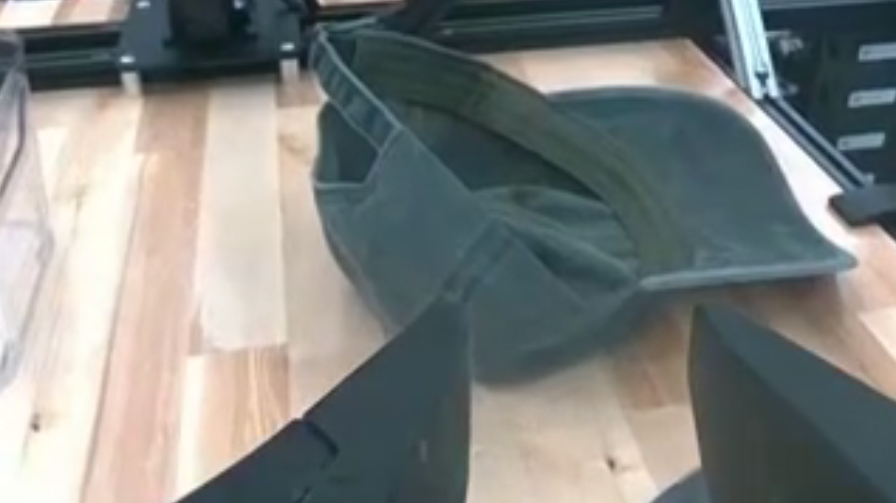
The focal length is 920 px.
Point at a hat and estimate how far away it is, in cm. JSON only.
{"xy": [620, 182], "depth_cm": 49.9}
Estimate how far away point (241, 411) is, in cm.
38.1
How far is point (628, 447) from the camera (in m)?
0.366
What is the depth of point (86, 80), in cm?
64.0
